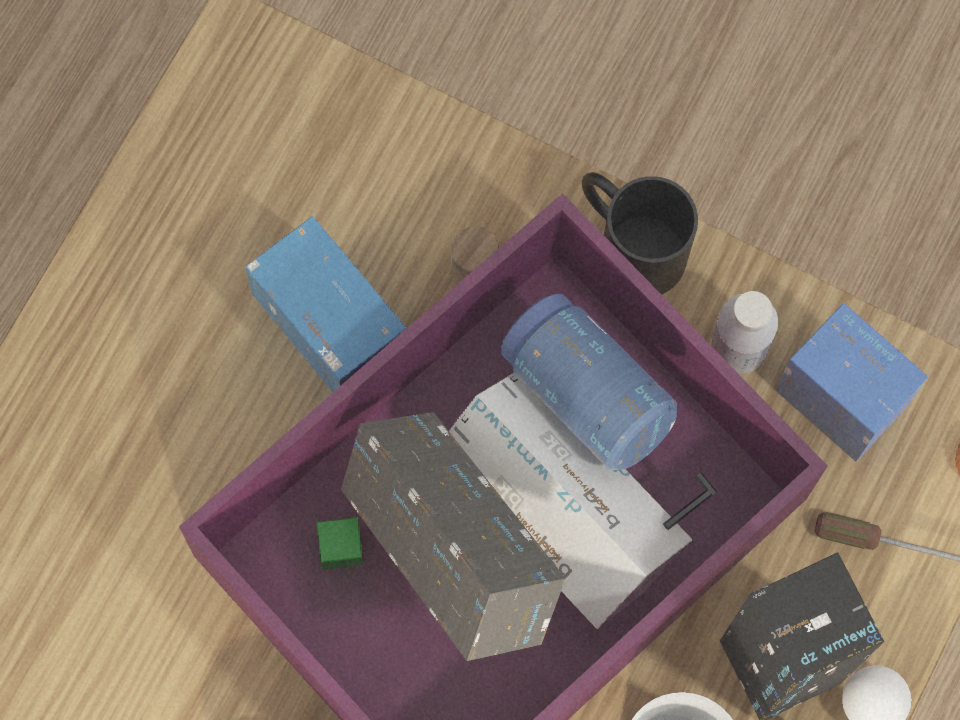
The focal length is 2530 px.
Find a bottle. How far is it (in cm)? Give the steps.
Location: (745, 331)
Opposite edges: (717, 319), (771, 342)
Size in the image = √((771 - 717)² + (342 - 319)²) = 59 px
Actual size ≈ 4.7 cm
Distance from the camera = focal length · actual size / size in the image = 2530 · 4.7 / 59 = 201.5 cm
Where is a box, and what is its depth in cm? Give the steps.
Location: (569, 499)
Opposite edges: (471, 401), (647, 587)
Size in the image = √((647 - 471)² + (587 - 401)²) = 256 px
Actual size ≈ 19.9 cm
Distance from the camera = focal length · actual size / size in the image = 2530 · 19.9 / 256 = 196.7 cm
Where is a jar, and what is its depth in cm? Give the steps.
Location: (589, 382)
Opposite edges: (522, 315), (654, 447)
Size in the image = √((654 - 522)² + (447 - 315)²) = 187 px
Actual size ≈ 14.7 cm
Distance from the camera = focal length · actual size / size in the image = 2530 · 14.7 / 187 = 198.9 cm
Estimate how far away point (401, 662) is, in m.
2.020
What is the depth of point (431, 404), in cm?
207.7
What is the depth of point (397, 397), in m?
2.078
